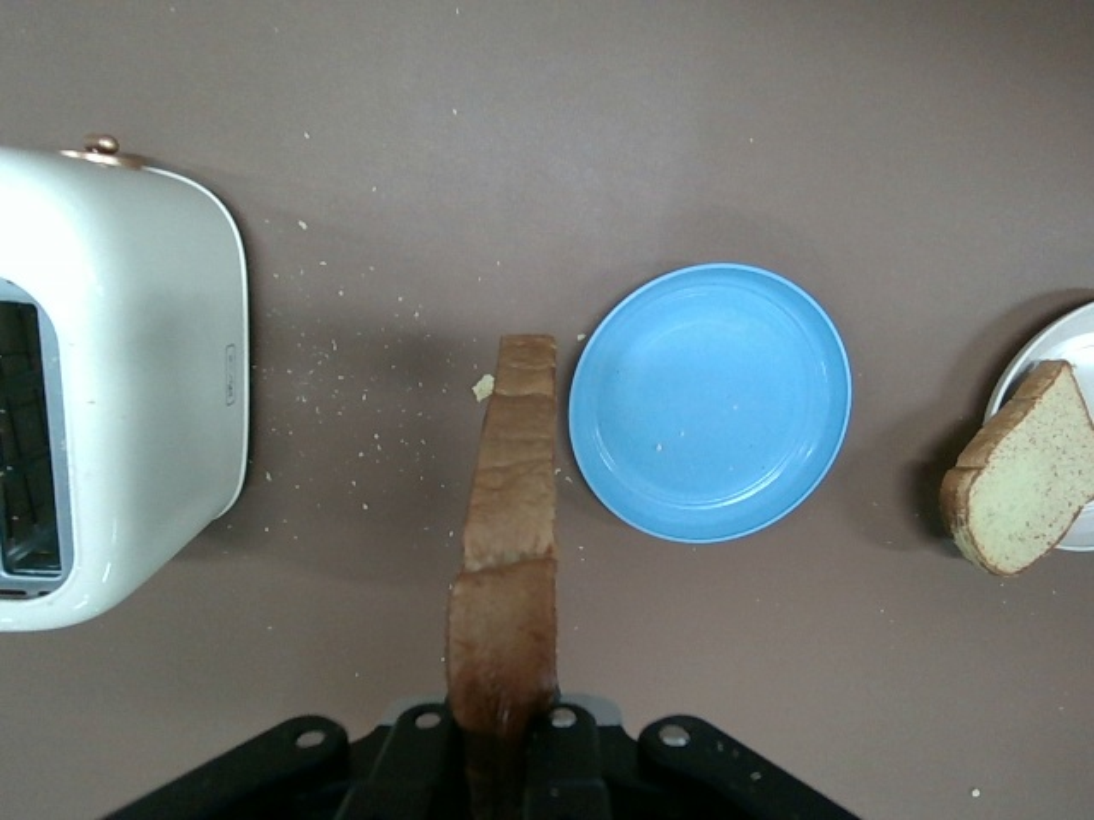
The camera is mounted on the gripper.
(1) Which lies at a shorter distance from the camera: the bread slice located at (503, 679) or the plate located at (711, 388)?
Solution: bread slice
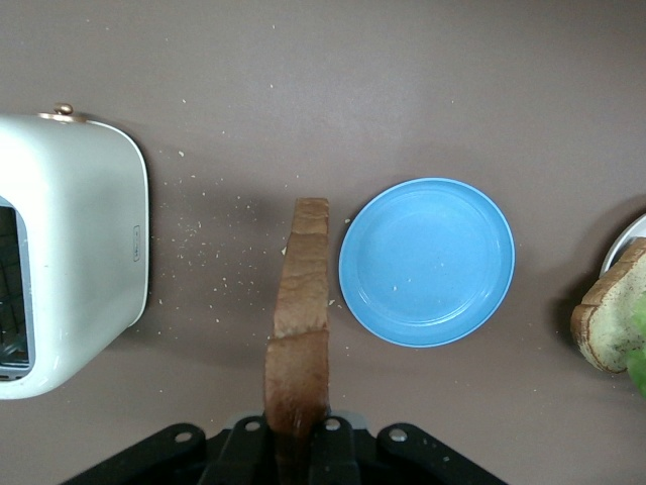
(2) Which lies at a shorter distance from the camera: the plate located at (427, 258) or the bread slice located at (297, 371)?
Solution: bread slice
